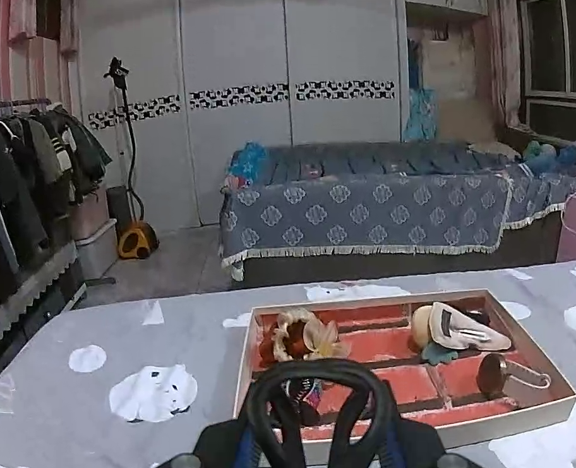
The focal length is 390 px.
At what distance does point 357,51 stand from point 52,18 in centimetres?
275.5

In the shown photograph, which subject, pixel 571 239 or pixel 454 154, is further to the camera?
pixel 454 154

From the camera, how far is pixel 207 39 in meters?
3.12

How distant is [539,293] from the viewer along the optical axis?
0.52 m

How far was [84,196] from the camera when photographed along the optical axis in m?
2.48

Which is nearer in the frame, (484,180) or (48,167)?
(484,180)

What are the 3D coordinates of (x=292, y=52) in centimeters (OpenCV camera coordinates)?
(1.2, -163.3, 321.4)

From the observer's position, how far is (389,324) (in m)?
0.49

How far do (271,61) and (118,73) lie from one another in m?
1.32

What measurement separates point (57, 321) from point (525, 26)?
13.143 ft

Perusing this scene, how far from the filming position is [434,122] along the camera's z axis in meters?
3.44

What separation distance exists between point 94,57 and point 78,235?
175.9cm

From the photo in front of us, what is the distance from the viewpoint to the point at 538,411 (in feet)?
0.90

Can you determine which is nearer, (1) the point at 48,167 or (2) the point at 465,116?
(1) the point at 48,167

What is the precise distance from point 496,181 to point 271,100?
2.27 metres

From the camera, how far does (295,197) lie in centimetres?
154.5

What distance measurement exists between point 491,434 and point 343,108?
340.3 cm

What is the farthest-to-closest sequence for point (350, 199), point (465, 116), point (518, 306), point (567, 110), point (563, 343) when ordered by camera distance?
point (465, 116) > point (567, 110) > point (350, 199) > point (518, 306) > point (563, 343)

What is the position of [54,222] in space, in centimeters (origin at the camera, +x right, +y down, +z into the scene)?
(-146.0, -12.4, 211.9)

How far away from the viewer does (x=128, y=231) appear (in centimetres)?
306.9

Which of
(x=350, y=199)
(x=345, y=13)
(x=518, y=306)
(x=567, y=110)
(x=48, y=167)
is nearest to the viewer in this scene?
(x=518, y=306)

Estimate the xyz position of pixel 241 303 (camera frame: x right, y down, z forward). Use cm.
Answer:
(-7.2, 10.5, 58.6)

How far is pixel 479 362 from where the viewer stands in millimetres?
392
